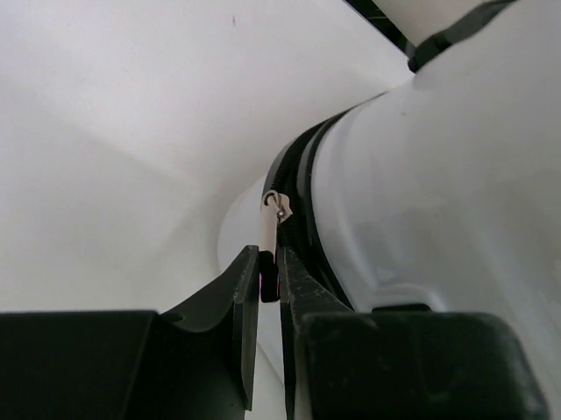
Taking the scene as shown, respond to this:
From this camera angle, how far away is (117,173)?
0.777ft

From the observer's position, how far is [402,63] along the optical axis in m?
0.47

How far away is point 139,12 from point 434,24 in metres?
0.40

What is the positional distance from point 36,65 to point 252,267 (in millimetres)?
226

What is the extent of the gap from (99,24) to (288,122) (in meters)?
0.17

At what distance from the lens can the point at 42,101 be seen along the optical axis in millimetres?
224

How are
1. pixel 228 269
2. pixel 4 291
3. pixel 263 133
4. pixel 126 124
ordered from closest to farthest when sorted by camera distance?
pixel 228 269 < pixel 4 291 < pixel 126 124 < pixel 263 133

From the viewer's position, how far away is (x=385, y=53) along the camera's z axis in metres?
0.46

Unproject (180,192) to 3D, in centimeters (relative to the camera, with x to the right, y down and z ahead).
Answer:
(-7.7, -1.7, 25.7)

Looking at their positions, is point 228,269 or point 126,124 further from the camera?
point 126,124

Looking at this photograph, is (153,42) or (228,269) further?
(153,42)

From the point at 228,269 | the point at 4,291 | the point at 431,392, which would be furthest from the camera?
the point at 4,291

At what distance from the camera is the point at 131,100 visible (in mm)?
256

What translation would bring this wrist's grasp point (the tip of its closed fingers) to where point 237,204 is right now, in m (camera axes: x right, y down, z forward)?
(-0.030, -0.025, 0.123)

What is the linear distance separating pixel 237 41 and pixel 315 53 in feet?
0.32

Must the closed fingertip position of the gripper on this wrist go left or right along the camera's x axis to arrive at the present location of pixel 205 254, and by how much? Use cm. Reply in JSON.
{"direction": "left", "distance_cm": 5.1}

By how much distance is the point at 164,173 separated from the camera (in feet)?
0.83

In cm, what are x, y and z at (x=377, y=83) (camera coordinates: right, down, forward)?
(11.8, -16.4, 42.6)

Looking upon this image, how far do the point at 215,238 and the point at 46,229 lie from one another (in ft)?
0.35

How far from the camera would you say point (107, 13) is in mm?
264

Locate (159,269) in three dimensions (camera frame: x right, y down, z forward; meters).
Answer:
(-0.084, 0.037, 0.234)

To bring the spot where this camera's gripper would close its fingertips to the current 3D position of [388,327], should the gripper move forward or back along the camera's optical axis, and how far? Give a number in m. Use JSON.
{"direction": "back", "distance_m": 0.117}

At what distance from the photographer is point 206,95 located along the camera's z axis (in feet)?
0.95

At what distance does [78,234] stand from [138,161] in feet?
0.21

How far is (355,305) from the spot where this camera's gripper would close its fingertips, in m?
0.05

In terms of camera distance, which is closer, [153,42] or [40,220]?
[40,220]

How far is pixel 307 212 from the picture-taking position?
16.6cm
